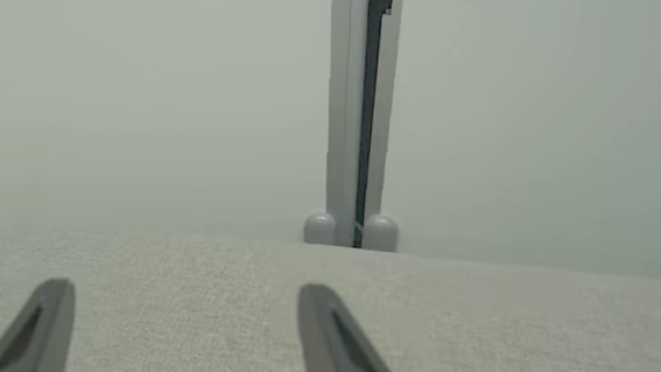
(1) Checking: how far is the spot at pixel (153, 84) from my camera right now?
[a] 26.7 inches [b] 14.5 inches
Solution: a
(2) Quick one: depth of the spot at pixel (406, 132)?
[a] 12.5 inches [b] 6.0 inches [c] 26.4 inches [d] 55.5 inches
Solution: c
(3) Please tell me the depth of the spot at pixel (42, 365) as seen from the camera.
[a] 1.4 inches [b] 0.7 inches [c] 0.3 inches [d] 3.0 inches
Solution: d
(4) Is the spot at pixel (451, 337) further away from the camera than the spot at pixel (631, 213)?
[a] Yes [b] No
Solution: b
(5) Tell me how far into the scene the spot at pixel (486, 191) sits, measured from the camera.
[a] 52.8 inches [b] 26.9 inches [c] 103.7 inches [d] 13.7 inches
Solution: b
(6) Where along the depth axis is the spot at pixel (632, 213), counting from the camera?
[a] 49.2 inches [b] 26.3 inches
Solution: b
